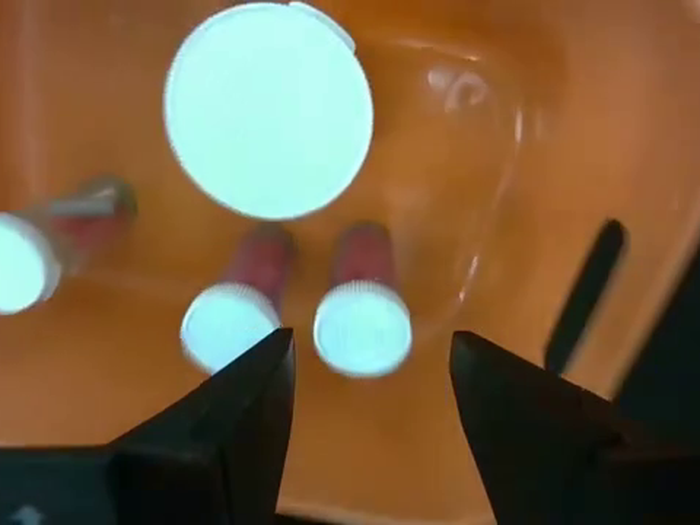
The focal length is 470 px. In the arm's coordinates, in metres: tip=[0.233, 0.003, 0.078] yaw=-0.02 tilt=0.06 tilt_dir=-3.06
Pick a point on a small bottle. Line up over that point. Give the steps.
Small bottle: at (362, 328)
Going straight down, the gripper lands at: (374, 304)
Gap right in the picture ≈ -0.003 m
Gap up in the picture ≈ -0.008 m
Picture right, in the arm's axes = (cos(yaw), sin(yaw)) = (cos(-0.02), sin(-0.02)) = (1.000, -0.020)
Picture up, in the arm's axes = (-sin(yaw), cos(yaw)) = (0.020, 1.000)
Move = gap right × picture right + gap up × picture up = -0.003 × (1.000, -0.020) + (-0.008) × (0.020, 1.000) = (-0.003, -0.008) m
New position = tip + move = (0.233, 0.003) + (-0.003, -0.008) = (0.230, -0.005) m
Distance to move = √((-0.003)² + (-0.008)²) = 0.009 m
Lined up before moving (within 0.02 m)? 0.009 < 0.02, so yes
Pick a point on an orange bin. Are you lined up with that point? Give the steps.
Orange bin: at (563, 104)
Going straight down, the gripper lands at: (374, 304)
Gap right in the picture ≈ 0.059 m
Gap up in the picture ≈ 0.053 m
Picture right, in the arm's axes = (cos(yaw), sin(yaw)) = (cos(-0.02), sin(-0.02)) = (1.000, -0.020)
Picture up, in the arm's axes = (-sin(yaw), cos(yaw)) = (0.020, 1.000)
Move = gap right × picture right + gap up × picture up = 0.059 × (1.000, -0.020) + 0.053 × (0.020, 1.000) = (0.060, 0.052) m
New position = tip + move = (0.233, 0.003) + (0.060, 0.052) = (0.293, 0.055) m
Distance to move = √(0.060² + 0.052²) = 0.079 m
Lined up (within 0.02 m)? 0.079 ≥ 0.02, so no
